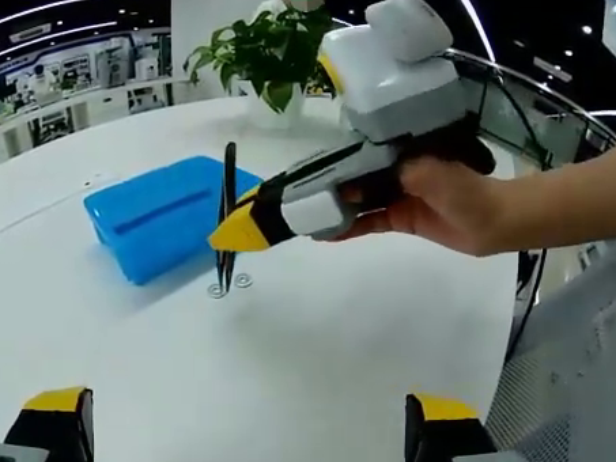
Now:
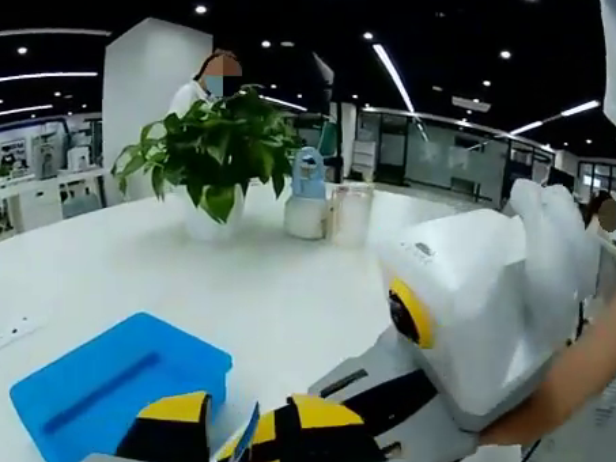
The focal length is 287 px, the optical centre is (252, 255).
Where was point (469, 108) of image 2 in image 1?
[551, 73]
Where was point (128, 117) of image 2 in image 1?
[198, 30]
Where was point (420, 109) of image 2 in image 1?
[501, 61]
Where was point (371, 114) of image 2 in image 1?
[451, 55]
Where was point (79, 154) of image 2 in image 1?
[147, 64]
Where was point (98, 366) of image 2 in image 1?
[160, 191]
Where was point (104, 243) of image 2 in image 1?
[173, 128]
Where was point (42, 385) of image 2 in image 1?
[113, 198]
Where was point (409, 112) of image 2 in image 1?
[490, 61]
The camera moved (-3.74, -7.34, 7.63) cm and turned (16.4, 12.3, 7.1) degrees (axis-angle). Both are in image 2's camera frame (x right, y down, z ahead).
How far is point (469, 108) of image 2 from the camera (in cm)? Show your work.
Match in image 1: (551, 73)
Lens distortion: too large to triangulate
Depth: about 384.3 cm
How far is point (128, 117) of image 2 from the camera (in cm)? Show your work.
Match in image 1: (198, 30)
Lens distortion: too large to triangulate
Depth: about 269.8 cm
